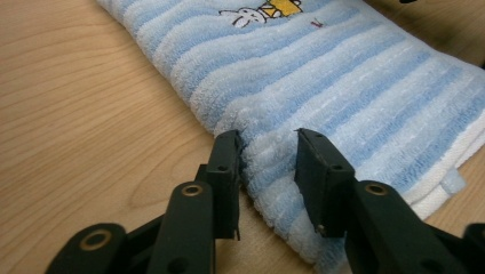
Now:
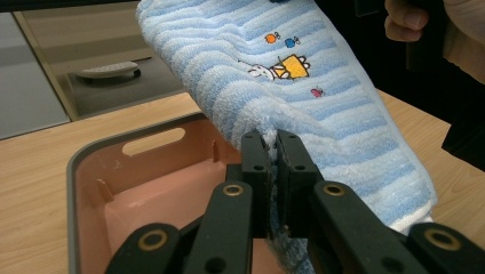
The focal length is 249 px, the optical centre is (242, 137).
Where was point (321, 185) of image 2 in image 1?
on the gripper
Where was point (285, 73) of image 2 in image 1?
moved
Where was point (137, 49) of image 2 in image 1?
out of view
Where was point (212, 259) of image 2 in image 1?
on the gripper
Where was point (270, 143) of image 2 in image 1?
moved
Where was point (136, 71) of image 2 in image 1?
out of view
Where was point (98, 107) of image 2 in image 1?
out of view
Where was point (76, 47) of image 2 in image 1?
out of view
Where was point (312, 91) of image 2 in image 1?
moved
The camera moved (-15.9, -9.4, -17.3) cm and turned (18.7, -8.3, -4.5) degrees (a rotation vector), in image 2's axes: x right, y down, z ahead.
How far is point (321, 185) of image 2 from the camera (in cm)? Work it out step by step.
Match in image 1: it moves with the camera, so can't triangulate
Depth ≈ 7.2 cm
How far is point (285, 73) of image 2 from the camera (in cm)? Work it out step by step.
Match in image 1: it moved, so can't triangulate
Depth ≈ 18.2 cm
